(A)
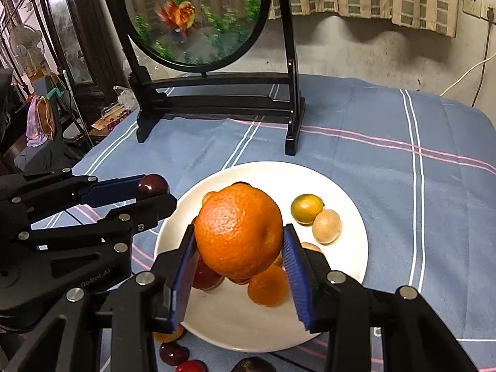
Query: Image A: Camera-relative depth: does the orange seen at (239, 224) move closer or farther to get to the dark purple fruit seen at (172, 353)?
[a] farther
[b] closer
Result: a
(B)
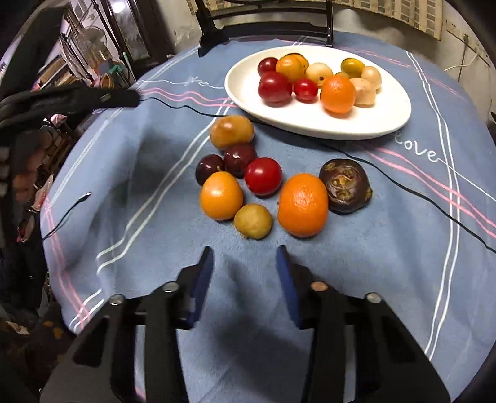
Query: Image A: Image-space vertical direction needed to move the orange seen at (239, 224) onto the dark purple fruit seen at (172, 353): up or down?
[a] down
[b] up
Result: a
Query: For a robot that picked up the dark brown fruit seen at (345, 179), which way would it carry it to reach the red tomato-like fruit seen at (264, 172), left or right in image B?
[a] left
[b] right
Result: a
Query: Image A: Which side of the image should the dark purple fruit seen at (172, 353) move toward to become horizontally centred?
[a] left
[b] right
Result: b
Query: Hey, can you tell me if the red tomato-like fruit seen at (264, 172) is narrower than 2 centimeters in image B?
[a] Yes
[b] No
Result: b
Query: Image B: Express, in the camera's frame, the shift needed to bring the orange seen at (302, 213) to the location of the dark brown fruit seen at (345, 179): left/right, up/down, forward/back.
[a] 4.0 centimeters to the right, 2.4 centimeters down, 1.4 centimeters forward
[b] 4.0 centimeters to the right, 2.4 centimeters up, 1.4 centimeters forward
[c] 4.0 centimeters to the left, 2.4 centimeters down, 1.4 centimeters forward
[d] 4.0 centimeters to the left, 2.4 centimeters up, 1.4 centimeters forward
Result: b
